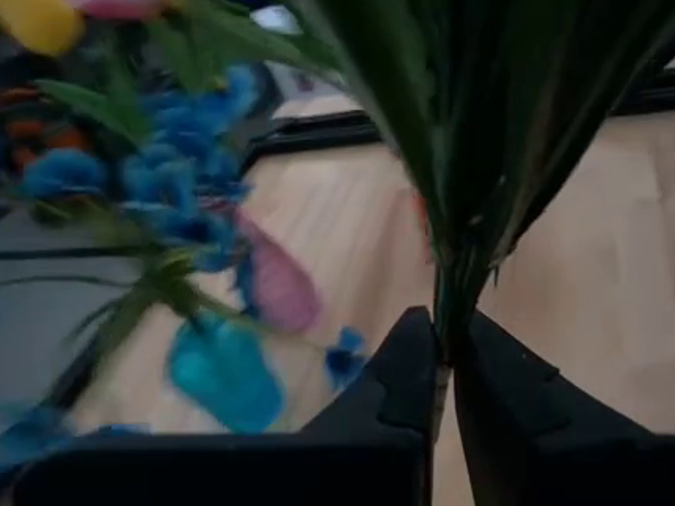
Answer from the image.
Prompt: If a waterline drawn on the image rose steadily from its bottom edge, which of the pink vase at pixel 286,297 or the teal vase at pixel 220,374 would it reach first?
Response: The teal vase

Prompt: Measuring in pixels up from the bottom edge of the photo, is the teal vase at pixel 220,374 at a lesser height than the pink vase at pixel 286,297?
Response: Yes

